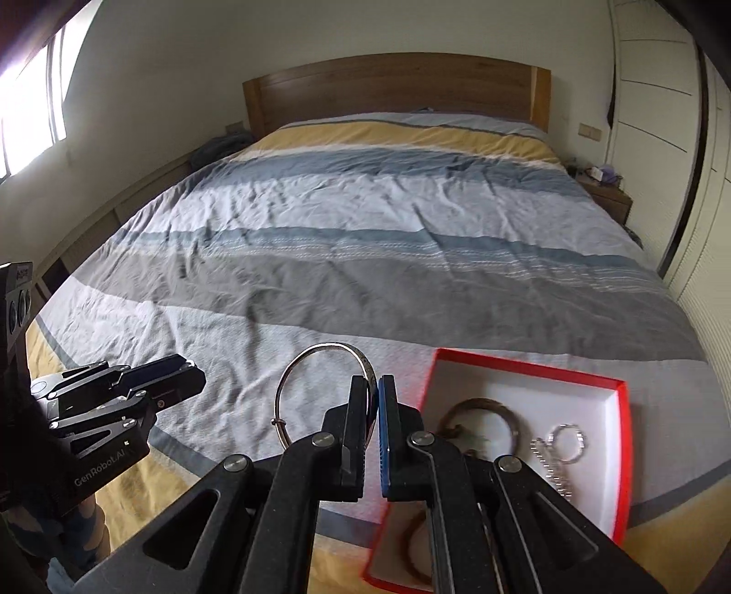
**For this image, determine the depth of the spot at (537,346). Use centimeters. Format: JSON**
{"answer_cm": 28}

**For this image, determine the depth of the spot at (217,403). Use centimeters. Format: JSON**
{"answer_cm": 26}

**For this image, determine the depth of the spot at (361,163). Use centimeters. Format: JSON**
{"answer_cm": 82}

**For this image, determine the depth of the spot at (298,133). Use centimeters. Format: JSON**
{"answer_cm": 115}

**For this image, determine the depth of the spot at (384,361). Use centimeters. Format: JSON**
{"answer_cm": 29}

